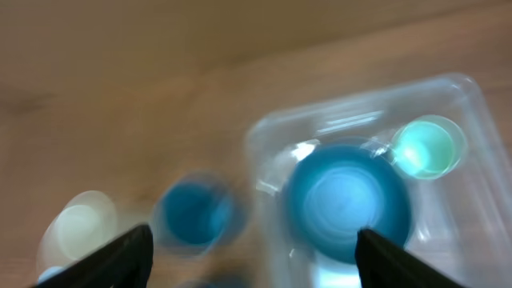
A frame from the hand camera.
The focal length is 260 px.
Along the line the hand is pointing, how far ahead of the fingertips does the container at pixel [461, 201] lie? Roughly 24.9 cm
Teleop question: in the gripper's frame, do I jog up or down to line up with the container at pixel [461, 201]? Down
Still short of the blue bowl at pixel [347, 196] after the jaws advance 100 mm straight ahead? Yes
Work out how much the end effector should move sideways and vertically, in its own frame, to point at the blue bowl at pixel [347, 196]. 14.2 cm right, 18.0 cm down
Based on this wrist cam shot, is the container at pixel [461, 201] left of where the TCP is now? No
